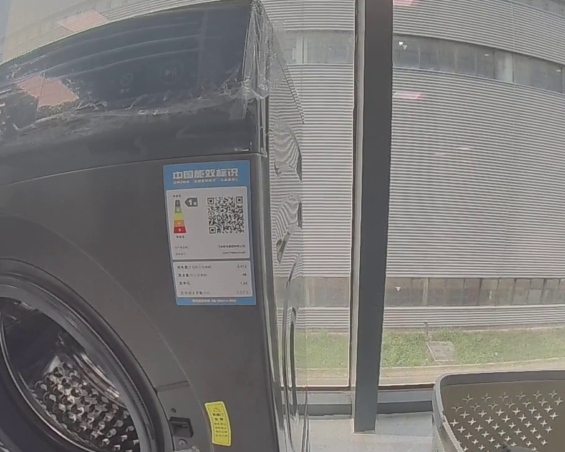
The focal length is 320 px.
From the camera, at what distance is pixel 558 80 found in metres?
0.757

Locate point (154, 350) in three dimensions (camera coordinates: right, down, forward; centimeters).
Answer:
(-12.0, 10.9, 27.8)

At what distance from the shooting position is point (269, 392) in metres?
0.265

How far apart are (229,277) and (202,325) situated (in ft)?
0.163

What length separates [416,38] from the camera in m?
0.815

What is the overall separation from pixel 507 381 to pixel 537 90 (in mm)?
851

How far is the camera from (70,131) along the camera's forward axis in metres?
0.249

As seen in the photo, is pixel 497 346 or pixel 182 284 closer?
pixel 182 284

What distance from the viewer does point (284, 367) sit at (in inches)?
12.06

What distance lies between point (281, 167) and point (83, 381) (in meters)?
0.520

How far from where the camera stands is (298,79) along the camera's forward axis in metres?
0.862

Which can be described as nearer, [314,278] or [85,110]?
[85,110]

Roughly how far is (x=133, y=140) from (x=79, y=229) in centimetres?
9.1

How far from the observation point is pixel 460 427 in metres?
0.514

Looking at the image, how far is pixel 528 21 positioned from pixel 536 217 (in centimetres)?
61.9

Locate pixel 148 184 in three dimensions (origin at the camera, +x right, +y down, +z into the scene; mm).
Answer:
(-104, -34, 252)

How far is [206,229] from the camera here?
25.0 cm

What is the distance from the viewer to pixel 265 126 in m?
0.251

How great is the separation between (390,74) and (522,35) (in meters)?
0.517

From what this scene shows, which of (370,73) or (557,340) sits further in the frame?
(557,340)

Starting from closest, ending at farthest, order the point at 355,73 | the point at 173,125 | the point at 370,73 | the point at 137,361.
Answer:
the point at 173,125 < the point at 137,361 < the point at 370,73 < the point at 355,73

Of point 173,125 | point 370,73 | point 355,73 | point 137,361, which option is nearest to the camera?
point 173,125

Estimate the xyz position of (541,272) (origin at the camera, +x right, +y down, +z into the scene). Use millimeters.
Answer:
(829, 121, 831)
